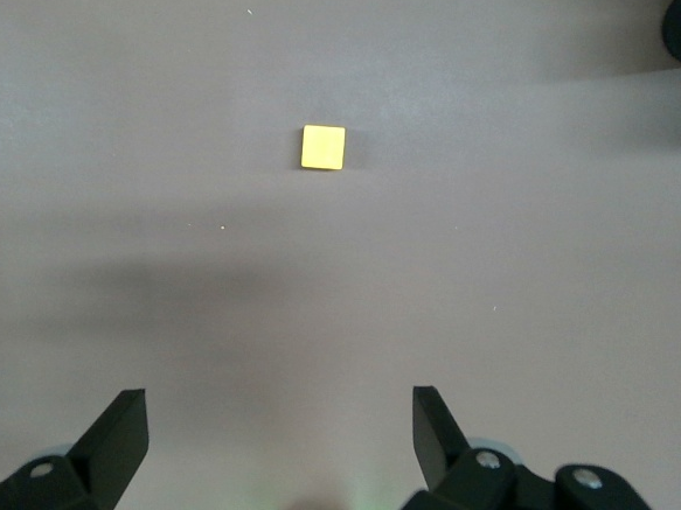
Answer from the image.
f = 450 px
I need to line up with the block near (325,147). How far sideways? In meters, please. right: 0.033
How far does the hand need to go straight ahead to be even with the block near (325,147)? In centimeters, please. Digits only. 40.1
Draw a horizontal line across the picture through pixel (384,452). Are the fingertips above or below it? above
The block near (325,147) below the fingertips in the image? no
